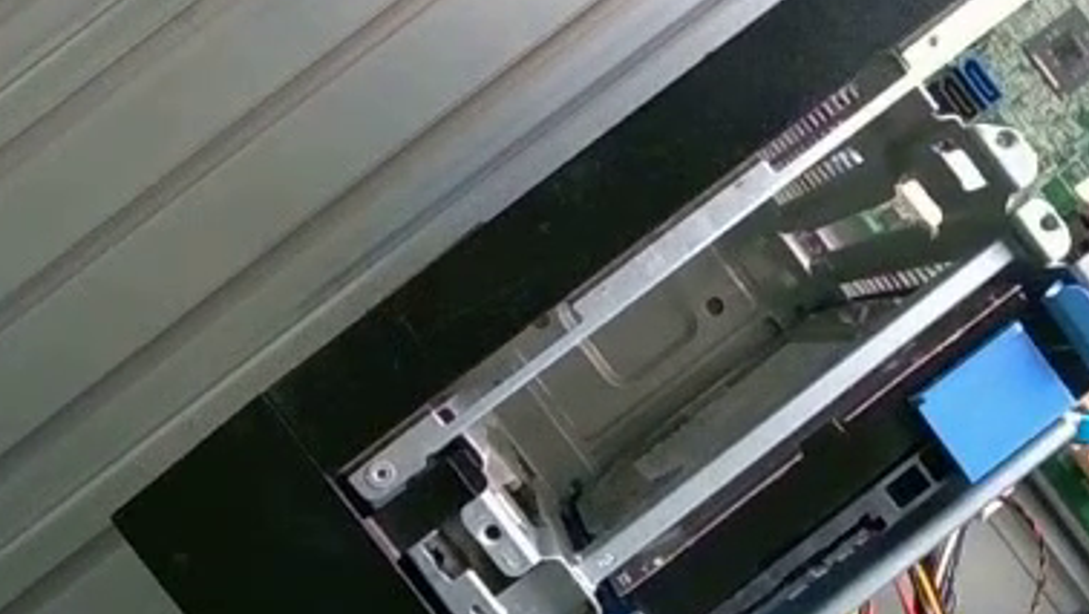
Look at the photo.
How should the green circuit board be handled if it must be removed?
It should be held by its edges, without touching the chips or contacts.

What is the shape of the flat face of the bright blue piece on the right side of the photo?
Roughly rectangular

Can I get the width of the item near (x=980, y=405)? Tell me briefly.
Something like 2.6 cm.

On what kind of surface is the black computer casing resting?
The casing is resting on a grey, ridged surface.

